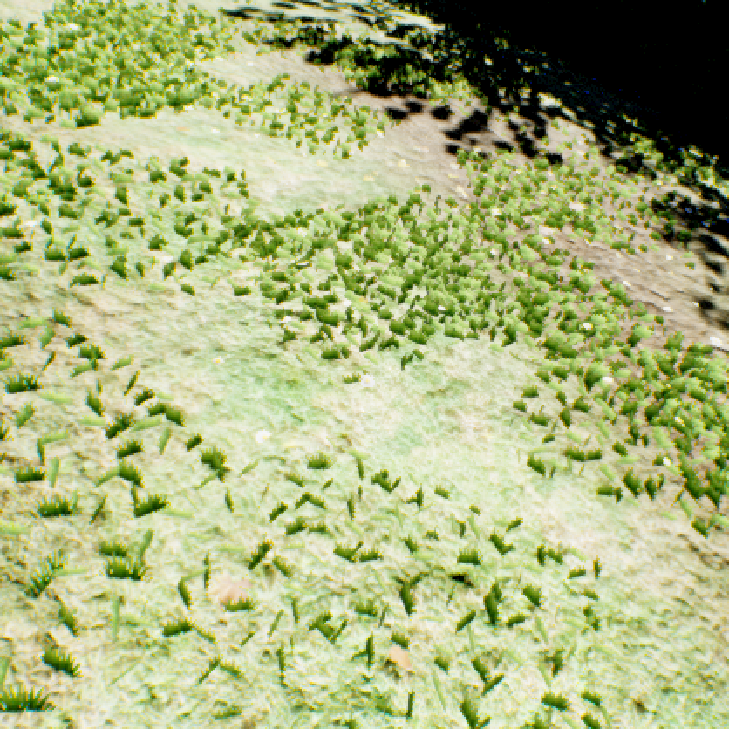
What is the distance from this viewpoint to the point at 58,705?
1.74 m

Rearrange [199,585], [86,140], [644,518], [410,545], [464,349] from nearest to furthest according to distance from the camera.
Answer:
[199,585], [410,545], [644,518], [464,349], [86,140]

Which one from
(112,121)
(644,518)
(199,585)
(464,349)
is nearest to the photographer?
(199,585)

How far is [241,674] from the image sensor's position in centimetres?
187

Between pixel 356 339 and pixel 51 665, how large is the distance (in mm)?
1887

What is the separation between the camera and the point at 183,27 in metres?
6.47

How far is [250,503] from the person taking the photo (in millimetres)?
2316

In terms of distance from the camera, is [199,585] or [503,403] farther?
[503,403]

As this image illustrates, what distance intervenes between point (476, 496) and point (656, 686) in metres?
0.95

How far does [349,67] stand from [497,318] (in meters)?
4.92

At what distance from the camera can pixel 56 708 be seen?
5.70 feet

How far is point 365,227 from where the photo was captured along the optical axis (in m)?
4.00

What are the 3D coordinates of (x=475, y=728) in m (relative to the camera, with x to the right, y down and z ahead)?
(0.37, 1.14, 1.87)

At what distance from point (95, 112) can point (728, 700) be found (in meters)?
4.90

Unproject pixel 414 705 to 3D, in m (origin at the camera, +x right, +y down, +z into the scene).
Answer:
(0.18, 1.09, 1.92)

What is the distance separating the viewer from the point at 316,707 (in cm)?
186

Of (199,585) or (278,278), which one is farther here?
(278,278)

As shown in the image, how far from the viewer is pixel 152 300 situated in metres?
2.99

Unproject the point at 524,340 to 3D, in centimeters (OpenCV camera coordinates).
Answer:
(97, -15, 326)

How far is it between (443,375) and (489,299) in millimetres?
785

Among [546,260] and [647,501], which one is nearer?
[647,501]

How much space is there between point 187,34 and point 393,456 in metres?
5.98

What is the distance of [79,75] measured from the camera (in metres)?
4.70
